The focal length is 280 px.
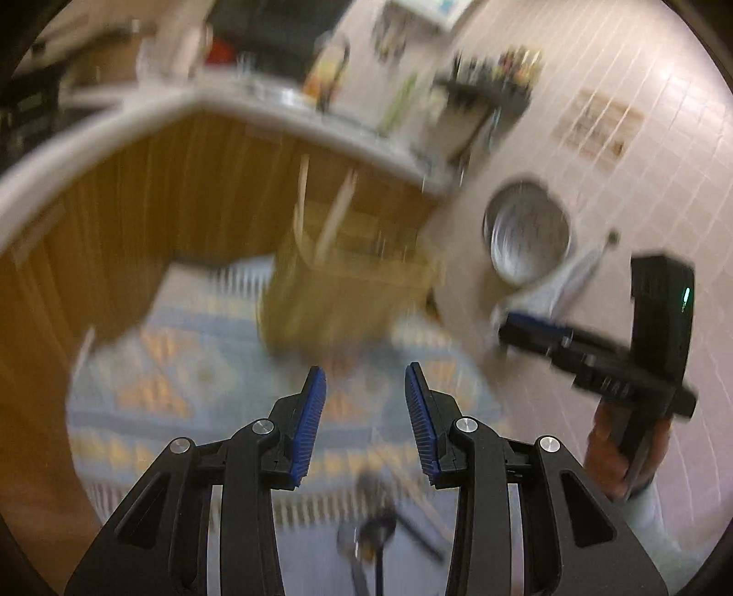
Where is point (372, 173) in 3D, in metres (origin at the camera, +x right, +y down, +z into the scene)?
(0.024, -0.497, 0.998)

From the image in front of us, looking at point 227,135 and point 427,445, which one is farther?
point 227,135

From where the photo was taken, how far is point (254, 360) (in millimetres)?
302

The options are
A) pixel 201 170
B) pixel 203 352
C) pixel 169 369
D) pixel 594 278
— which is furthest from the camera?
pixel 201 170

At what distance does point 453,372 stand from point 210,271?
3.912ft

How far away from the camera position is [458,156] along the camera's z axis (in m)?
0.925

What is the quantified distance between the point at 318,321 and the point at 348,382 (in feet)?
0.319

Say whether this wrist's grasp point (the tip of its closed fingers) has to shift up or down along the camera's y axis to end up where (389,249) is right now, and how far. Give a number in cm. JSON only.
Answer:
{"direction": "up", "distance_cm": 10.3}

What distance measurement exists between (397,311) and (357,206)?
0.860m

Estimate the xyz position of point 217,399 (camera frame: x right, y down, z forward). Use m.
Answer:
(-0.152, 0.098, 0.249)

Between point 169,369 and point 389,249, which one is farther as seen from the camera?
point 389,249

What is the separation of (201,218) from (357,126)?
814mm

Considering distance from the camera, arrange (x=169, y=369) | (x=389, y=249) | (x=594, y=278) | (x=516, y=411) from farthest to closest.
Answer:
1. (x=516, y=411)
2. (x=594, y=278)
3. (x=389, y=249)
4. (x=169, y=369)

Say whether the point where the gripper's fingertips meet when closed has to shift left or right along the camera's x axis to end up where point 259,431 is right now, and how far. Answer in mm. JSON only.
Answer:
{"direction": "left", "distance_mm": 31}

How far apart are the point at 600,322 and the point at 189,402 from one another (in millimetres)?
758

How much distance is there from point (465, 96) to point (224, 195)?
1119 millimetres

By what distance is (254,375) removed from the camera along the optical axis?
0.290 meters

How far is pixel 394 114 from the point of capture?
1.272m

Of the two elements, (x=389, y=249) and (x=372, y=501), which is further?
(x=389, y=249)

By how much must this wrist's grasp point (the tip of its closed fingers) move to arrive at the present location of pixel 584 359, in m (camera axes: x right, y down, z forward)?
(0.132, -0.001, 0.000)

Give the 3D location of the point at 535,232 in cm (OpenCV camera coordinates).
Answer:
(48.5, -20.5, 68.6)

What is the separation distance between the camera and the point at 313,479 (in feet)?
0.805

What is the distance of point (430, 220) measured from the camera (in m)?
1.185

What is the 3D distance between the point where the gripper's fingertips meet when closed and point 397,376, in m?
0.284

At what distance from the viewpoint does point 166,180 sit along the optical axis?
0.713 meters

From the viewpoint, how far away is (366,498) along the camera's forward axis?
255 mm

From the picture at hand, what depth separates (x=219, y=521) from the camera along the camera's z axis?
0.552ft
